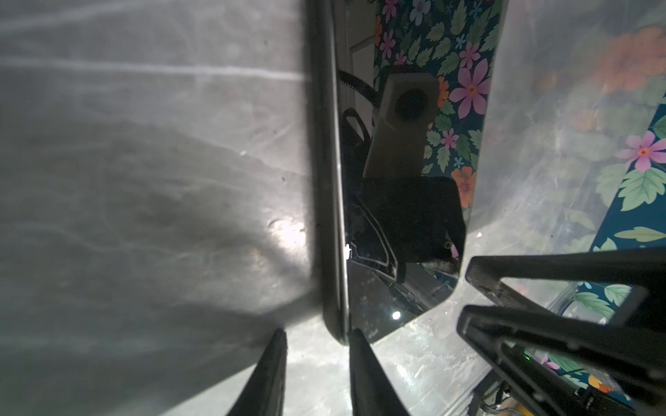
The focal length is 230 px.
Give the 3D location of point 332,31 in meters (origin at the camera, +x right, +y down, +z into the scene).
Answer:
(0.004, -0.046, 0.064)

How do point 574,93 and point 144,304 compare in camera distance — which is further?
point 574,93

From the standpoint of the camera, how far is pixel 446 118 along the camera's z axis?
3.75 inches

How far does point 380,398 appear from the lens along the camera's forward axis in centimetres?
6.1

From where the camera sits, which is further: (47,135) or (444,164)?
(444,164)

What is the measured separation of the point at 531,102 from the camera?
0.142 meters

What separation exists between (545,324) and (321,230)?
79mm

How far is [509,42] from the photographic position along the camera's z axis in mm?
111

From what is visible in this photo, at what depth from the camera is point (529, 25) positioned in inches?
4.51

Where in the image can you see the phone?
(397, 215)

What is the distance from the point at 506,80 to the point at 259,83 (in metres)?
0.132

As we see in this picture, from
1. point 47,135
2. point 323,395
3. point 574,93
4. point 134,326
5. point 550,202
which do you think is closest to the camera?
point 47,135

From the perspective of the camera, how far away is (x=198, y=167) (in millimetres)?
61

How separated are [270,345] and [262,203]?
47 millimetres

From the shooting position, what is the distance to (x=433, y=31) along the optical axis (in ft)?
0.271

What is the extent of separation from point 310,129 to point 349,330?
0.079m

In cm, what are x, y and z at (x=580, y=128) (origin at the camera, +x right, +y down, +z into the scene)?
(23.1, -6.8, 20.4)

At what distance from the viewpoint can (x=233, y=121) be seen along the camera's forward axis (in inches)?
2.41
